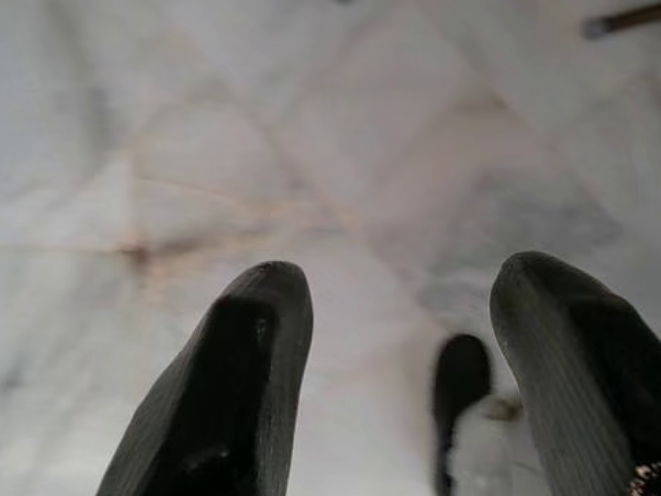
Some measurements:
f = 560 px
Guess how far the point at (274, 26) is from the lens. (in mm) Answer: 811 mm
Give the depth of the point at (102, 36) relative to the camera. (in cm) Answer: 83.9 cm
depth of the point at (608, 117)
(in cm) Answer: 75.8 cm
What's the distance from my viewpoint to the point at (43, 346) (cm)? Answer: 73.2 cm
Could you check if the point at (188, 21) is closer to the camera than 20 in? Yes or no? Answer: No
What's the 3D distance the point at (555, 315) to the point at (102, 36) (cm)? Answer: 90.8 cm
